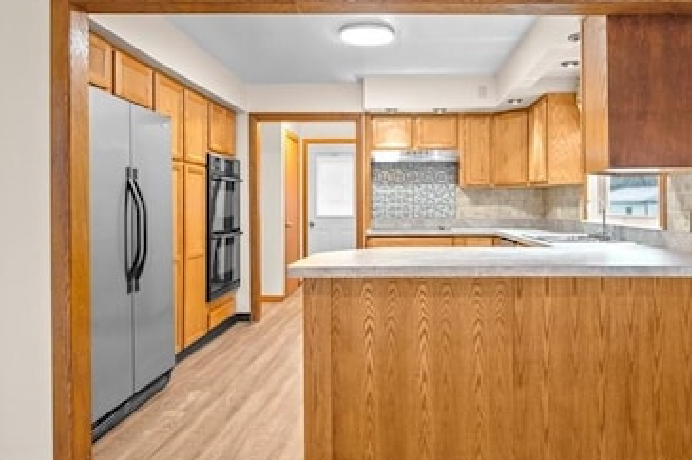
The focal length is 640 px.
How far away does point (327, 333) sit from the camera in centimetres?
260

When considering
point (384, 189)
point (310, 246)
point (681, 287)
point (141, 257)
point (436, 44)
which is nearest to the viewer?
point (681, 287)

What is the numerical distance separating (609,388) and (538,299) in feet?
1.49

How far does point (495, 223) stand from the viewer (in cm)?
639

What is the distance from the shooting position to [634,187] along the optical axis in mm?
3897

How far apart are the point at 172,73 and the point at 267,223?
3037 millimetres

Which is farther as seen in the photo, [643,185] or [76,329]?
[643,185]

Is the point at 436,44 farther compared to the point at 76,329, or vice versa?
the point at 436,44

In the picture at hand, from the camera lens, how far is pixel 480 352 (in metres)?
2.55

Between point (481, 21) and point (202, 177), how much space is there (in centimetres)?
251

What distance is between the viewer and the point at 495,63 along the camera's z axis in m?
5.14

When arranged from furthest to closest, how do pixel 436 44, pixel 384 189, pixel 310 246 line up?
pixel 310 246
pixel 384 189
pixel 436 44

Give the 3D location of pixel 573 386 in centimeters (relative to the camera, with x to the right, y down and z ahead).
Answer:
(92, 63, 252)

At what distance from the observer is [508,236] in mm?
5311

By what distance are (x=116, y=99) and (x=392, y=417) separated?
6.84 feet

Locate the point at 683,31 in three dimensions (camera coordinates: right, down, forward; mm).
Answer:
(1410, -829, 2529)

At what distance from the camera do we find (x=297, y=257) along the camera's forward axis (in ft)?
27.3

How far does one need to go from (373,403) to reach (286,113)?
4013 mm

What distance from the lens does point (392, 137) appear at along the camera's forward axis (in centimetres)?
612

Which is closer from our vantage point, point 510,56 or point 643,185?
point 643,185

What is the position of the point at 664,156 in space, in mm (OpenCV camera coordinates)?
(1320, -303, 2532)

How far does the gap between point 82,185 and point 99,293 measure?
0.67 metres

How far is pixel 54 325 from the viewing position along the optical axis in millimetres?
2677
